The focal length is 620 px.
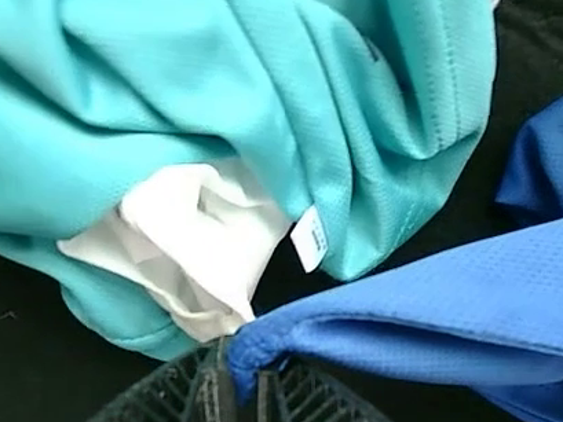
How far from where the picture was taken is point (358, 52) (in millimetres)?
161

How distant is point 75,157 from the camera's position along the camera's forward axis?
14.9 centimetres

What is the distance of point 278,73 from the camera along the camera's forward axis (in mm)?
153

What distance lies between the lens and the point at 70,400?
0.820ft

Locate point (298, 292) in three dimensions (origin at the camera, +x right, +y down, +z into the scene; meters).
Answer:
(0.006, 0.029, 0.224)

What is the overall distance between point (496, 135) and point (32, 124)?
142 mm

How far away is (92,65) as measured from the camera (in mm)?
151

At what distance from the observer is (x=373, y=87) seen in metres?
0.166

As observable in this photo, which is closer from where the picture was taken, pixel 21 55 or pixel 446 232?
pixel 21 55

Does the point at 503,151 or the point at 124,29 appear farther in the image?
the point at 503,151

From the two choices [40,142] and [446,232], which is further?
[446,232]

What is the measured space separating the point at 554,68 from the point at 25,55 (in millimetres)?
156

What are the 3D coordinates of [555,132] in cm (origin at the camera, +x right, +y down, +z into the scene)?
(8.4, -2.4, 19.2)

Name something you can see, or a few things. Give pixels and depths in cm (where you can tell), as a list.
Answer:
- teal shirt (185, 70): 14.9 cm
- blue shirt (527, 316)
- white shirt (197, 241)

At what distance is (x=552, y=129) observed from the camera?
0.193m

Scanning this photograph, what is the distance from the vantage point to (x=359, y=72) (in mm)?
164

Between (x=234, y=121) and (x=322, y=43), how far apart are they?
0.031 meters
